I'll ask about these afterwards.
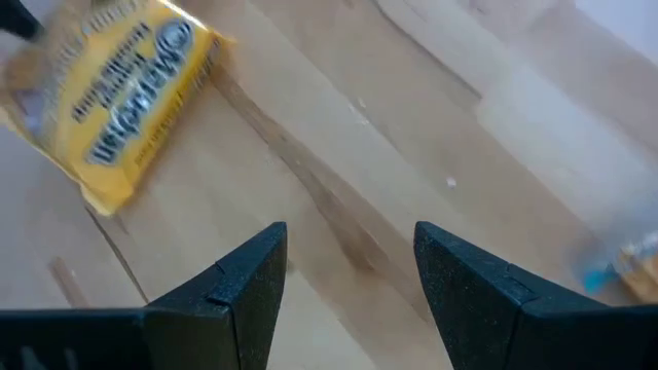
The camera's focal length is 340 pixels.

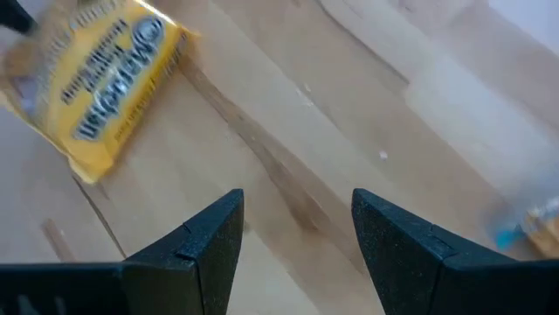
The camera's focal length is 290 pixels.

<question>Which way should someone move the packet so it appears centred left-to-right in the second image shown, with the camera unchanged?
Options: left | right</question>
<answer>right</answer>
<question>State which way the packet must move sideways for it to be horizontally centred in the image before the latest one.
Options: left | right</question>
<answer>right</answer>
